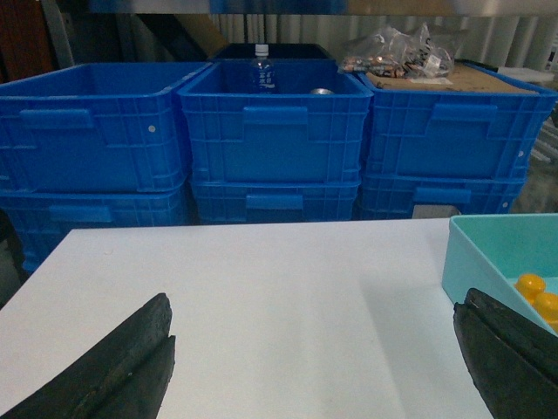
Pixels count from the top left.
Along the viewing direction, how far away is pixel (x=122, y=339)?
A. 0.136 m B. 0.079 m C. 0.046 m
B. 0.079 m
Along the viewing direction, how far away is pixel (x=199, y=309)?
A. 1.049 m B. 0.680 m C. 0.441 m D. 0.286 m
C. 0.441 m
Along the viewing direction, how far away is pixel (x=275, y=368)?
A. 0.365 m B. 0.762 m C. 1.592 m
A. 0.365 m
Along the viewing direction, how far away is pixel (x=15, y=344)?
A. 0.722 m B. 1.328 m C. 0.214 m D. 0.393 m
D. 0.393 m
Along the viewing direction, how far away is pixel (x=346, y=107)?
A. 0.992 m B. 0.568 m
B. 0.568 m
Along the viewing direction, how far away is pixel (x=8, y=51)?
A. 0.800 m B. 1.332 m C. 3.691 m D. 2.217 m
A. 0.800 m
